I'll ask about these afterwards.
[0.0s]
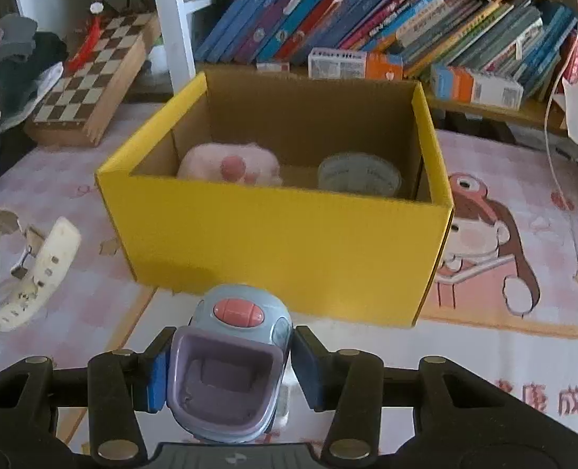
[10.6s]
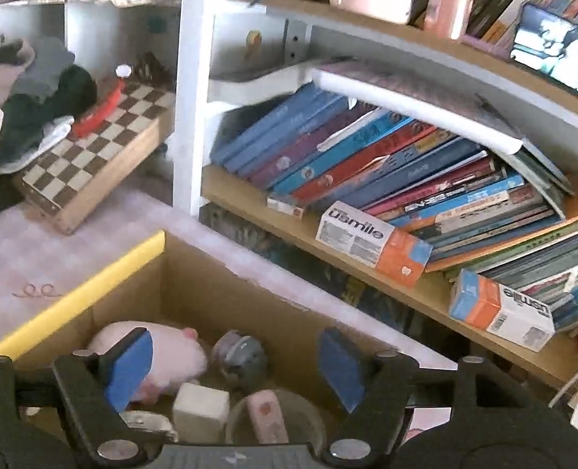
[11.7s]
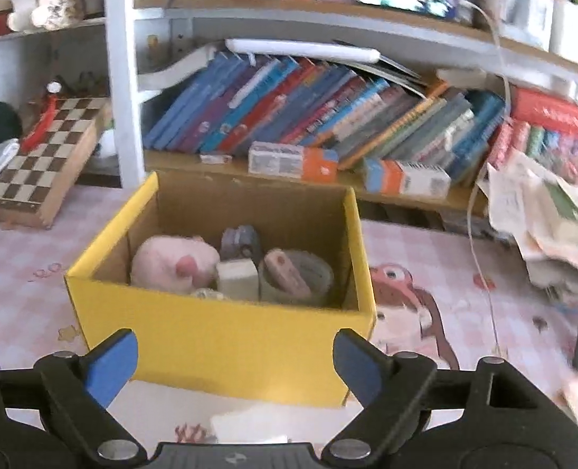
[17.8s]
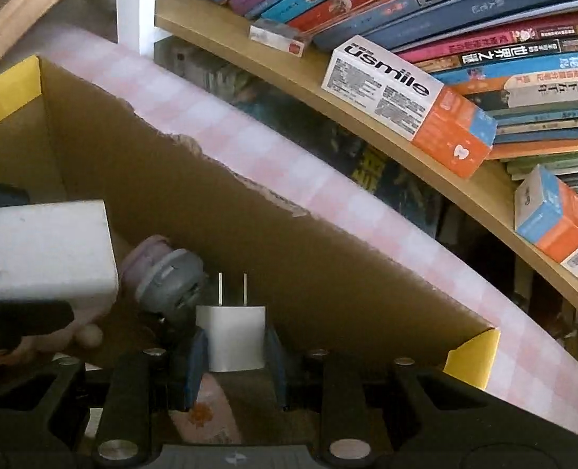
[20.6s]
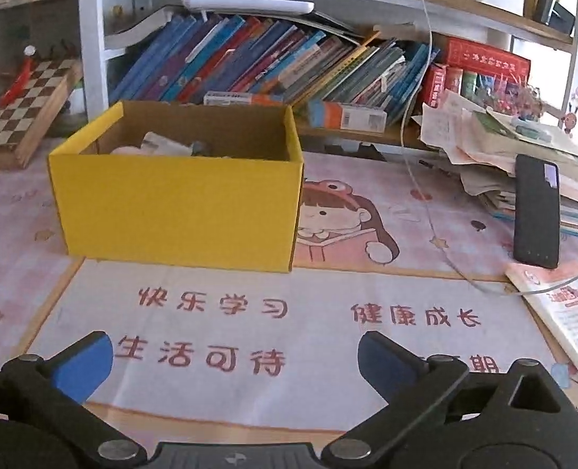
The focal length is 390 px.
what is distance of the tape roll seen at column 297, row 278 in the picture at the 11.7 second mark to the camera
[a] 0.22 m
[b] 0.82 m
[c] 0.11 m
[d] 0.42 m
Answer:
[d] 0.42 m
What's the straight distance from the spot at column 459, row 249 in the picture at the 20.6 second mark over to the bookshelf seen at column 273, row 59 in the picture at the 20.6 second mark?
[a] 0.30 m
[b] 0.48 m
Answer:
[b] 0.48 m
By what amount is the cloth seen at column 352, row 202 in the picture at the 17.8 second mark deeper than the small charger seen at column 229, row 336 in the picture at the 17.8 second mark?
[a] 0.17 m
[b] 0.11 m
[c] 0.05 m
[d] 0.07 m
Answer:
[a] 0.17 m
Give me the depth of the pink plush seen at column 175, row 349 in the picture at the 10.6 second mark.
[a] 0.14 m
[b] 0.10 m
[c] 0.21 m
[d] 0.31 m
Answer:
[d] 0.31 m
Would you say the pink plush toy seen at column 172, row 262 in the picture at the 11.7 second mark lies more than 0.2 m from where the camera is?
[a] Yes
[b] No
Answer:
[a] Yes
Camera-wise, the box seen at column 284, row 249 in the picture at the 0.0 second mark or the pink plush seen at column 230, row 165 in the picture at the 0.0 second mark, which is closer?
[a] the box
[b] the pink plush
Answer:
[a] the box
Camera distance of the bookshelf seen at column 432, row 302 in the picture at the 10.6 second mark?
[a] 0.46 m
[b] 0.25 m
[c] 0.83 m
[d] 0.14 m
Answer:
[a] 0.46 m
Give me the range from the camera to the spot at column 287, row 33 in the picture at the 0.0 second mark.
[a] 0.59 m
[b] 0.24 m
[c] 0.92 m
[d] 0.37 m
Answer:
[a] 0.59 m
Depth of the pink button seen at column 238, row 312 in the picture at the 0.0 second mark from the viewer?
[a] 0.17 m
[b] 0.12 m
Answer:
[b] 0.12 m
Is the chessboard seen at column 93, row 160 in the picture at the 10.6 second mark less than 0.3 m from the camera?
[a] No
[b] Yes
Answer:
[a] No
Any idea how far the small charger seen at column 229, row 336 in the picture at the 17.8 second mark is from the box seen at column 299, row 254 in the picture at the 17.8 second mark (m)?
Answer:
0.04 m.
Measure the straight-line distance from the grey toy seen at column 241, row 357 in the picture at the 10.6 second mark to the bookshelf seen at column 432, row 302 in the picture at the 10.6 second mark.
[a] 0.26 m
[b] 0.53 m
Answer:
[a] 0.26 m
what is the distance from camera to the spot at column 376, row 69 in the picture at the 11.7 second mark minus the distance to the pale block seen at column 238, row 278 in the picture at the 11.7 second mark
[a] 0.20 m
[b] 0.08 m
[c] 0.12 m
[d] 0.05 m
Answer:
[a] 0.20 m
